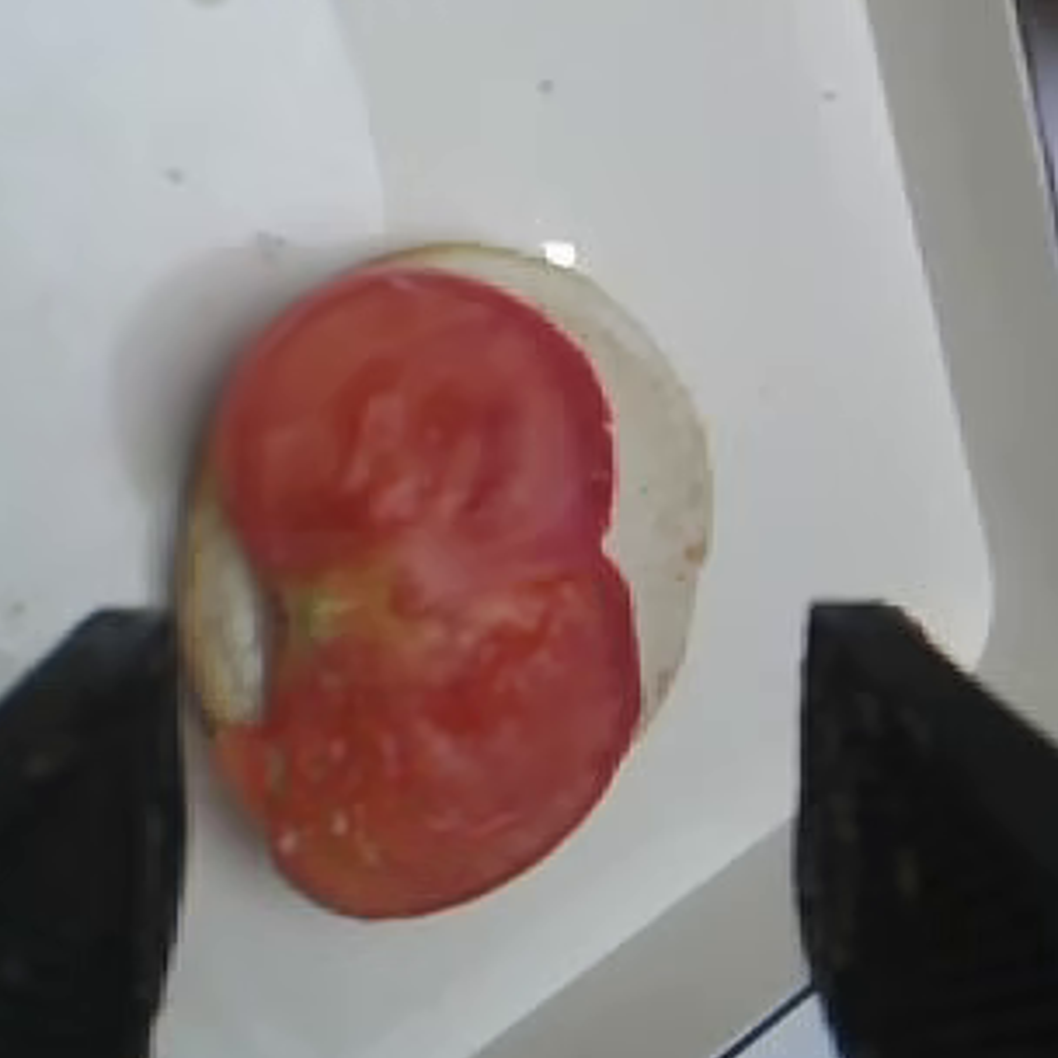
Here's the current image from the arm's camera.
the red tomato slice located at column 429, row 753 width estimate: 5.8 centimeters
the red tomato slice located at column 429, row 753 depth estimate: 23.7 centimeters
